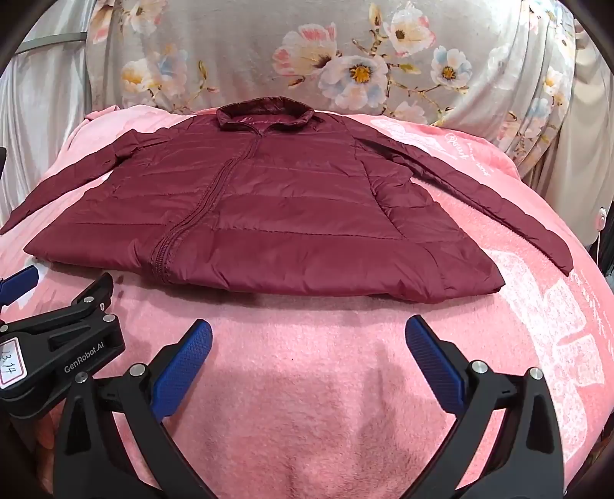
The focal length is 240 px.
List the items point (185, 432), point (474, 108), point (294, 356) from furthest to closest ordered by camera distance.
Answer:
point (474, 108), point (294, 356), point (185, 432)

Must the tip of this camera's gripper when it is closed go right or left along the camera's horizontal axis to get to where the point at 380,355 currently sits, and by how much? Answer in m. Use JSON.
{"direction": "right", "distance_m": 0.045}

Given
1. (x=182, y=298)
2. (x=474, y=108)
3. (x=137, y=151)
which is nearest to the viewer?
(x=182, y=298)

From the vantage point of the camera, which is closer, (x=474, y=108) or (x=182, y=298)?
(x=182, y=298)

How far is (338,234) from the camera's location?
186 millimetres

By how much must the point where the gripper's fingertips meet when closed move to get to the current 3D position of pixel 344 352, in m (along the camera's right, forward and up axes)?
(0.022, 0.004, -0.027)

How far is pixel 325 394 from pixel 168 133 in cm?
58.9

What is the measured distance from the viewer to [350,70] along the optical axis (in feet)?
1.782

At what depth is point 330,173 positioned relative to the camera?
0.942 ft

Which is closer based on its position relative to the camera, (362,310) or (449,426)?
(449,426)

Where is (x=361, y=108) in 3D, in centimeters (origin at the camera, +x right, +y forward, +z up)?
(17.9, 65.5, 45.5)

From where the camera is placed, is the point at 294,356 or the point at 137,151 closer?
the point at 294,356

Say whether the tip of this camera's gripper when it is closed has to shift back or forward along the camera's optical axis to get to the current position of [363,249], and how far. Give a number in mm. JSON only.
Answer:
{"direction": "forward", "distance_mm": 30}

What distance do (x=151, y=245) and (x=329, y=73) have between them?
0.682 metres

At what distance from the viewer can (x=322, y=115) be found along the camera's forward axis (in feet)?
1.651

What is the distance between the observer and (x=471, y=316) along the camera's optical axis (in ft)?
0.505

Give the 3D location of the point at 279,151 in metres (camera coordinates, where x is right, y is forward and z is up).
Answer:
(-0.044, 0.355, 0.157)

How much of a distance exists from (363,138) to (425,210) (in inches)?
10.55

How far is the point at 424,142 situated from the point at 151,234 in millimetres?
687

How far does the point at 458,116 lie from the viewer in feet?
1.938

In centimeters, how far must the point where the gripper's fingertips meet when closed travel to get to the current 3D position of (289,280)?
2.3

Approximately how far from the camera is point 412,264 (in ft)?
0.497

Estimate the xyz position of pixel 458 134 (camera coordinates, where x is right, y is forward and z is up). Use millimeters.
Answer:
(539, 638, 407)

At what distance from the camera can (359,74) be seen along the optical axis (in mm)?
554

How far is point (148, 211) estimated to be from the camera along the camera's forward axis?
183 millimetres

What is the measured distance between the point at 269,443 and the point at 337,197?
0.716 feet

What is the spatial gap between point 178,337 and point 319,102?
73.9 cm
